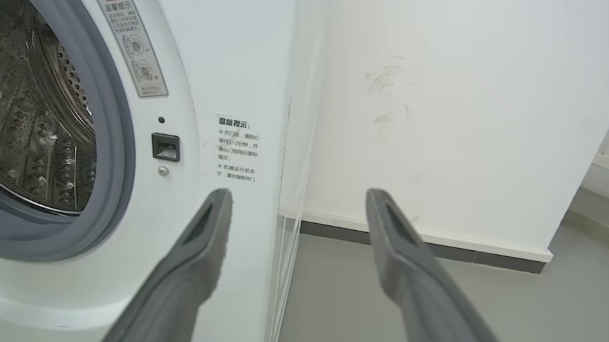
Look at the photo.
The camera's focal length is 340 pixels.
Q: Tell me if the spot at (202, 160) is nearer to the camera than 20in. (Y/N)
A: Y
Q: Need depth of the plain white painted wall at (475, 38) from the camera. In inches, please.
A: 29.6in
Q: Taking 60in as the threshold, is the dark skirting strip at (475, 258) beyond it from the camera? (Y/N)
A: N
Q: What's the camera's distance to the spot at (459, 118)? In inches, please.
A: 32.4in
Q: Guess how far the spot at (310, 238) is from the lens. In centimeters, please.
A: 99.7cm
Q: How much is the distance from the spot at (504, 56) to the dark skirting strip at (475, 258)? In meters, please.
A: 0.536m
